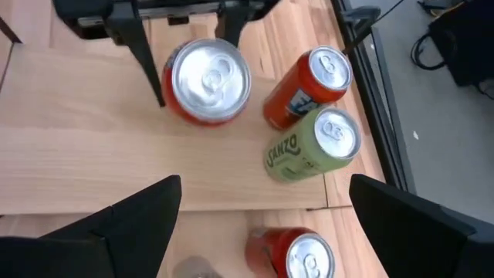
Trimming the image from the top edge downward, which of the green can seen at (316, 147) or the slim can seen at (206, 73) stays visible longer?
The green can.
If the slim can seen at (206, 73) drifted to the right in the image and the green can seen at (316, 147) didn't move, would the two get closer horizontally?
Yes.
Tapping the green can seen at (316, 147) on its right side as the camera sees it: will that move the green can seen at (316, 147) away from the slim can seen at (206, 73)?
No.
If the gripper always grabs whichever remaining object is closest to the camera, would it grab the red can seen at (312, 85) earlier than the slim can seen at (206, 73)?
No.
